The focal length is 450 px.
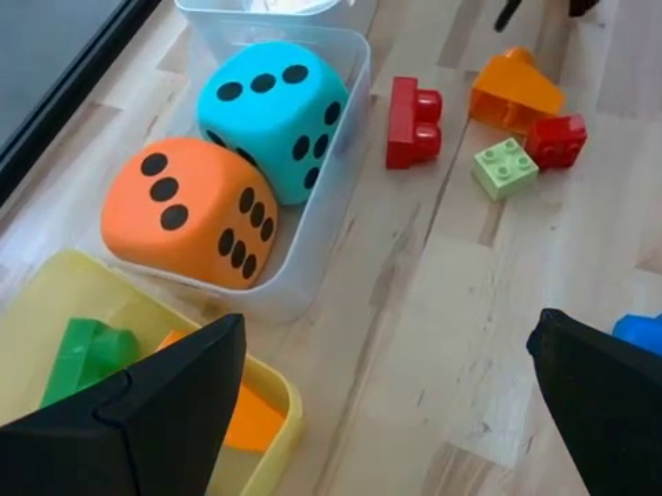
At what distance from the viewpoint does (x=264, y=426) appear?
0.795 ft

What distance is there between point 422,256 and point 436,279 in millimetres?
18

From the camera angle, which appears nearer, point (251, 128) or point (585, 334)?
point (585, 334)

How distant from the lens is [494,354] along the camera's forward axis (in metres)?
0.268

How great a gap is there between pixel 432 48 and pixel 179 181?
0.256 m

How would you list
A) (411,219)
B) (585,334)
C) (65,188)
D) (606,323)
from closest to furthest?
(585,334) → (606,323) → (411,219) → (65,188)

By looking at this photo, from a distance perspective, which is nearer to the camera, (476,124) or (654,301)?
(654,301)

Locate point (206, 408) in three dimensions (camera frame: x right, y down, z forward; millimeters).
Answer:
(-24, 31, 85)

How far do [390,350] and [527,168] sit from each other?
6.00 inches

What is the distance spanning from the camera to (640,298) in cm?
26.6

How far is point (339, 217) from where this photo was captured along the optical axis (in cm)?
33.1

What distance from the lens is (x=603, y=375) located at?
7.7cm

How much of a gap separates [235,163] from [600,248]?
239 millimetres

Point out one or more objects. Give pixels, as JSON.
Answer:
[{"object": "clear tray", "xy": [313, 236]}]

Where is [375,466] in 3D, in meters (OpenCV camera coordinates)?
(0.026, 0.126, 0.253)

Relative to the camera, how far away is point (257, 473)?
0.668 feet

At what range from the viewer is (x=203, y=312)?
31.6 cm

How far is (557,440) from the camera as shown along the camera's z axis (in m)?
0.241
